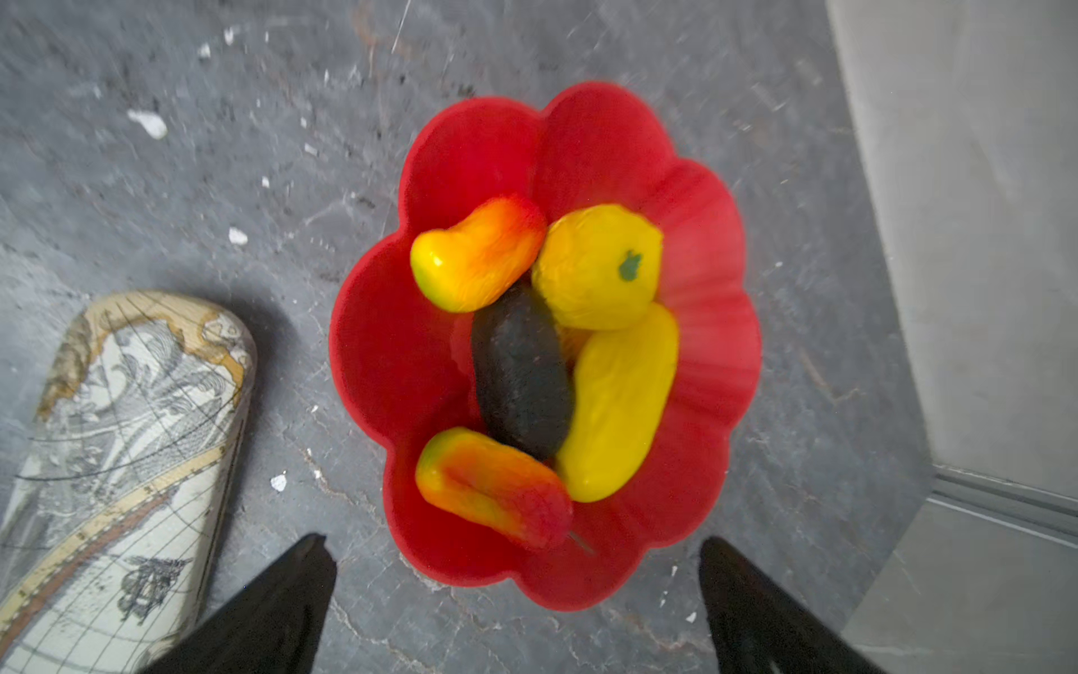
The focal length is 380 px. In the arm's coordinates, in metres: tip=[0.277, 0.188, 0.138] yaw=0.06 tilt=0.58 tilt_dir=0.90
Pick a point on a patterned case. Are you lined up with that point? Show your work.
Patterned case: at (121, 483)
Going straight down, the gripper lands at: (442, 445)
Offset right in the image: about -0.114 m
Offset up in the image: about -0.003 m
Image right, in the arm's axes = (cos(yaw), sin(yaw)) = (cos(0.06), sin(0.06)) = (0.998, 0.060)
Image up, in the arm's axes = (-sin(yaw), cos(yaw)) = (-0.060, 0.998)
Move = offset right * image right + offset up * image up = -0.114 * (0.998, 0.060) + (-0.003) * (-0.060, 0.998) = (-0.114, -0.010) m
Goal = tip + move = (0.277, 0.188) + (-0.114, -0.010) = (0.163, 0.178) m
Distance to move = sqrt((-0.114)^2 + (-0.010)^2) = 0.114 m
Lined up (within 0.02 m)? 0.114 >= 0.02, so no
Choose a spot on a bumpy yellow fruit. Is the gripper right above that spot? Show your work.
Bumpy yellow fruit: at (601, 256)
Going straight down, the gripper lands at: (442, 445)
Offset right in the image: about 0.068 m
Offset up in the image: about 0.080 m
Image right, in the arm's axes = (cos(yaw), sin(yaw)) = (cos(0.06), sin(0.06)) = (0.998, 0.060)
Image up, in the arm's axes = (-sin(yaw), cos(yaw)) = (-0.060, 0.998)
Move = offset right * image right + offset up * image up = 0.068 * (0.998, 0.060) + 0.080 * (-0.060, 0.998) = (0.063, 0.084) m
Goal = tip + move = (0.277, 0.188) + (0.063, 0.084) = (0.340, 0.272) m
Distance to move = sqrt(0.063^2 + 0.084^2) = 0.105 m
Lined up (within 0.02 m)? 0.105 >= 0.02, so no
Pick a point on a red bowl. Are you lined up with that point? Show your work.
Red bowl: at (585, 153)
Going straight down, the gripper lands at: (442, 445)
Offset right in the image: about 0.078 m
Offset up in the image: about 0.135 m
Image right, in the arm's axes = (cos(yaw), sin(yaw)) = (cos(0.06), sin(0.06)) = (0.998, 0.060)
Image up, in the arm's axes = (-sin(yaw), cos(yaw)) = (-0.060, 0.998)
Move = offset right * image right + offset up * image up = 0.078 * (0.998, 0.060) + 0.135 * (-0.060, 0.998) = (0.070, 0.139) m
Goal = tip + move = (0.277, 0.188) + (0.070, 0.139) = (0.347, 0.327) m
Distance to move = sqrt(0.070^2 + 0.139^2) = 0.156 m
Lined up (within 0.02 m)? 0.156 >= 0.02, so no
